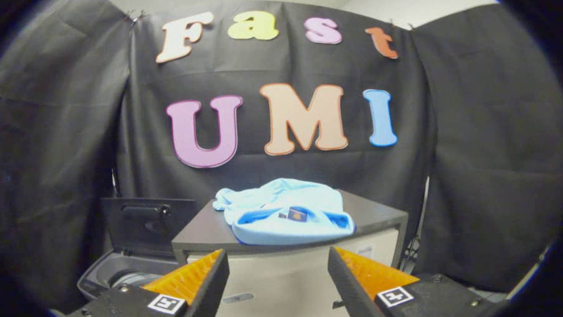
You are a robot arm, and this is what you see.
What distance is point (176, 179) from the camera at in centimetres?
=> Around 71.9 centimetres
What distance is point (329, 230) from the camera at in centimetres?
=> Around 23.8 centimetres
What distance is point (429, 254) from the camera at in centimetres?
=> Around 94.3 centimetres
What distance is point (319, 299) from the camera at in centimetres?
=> Around 27.8 centimetres
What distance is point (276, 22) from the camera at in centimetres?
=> Around 78.2 centimetres
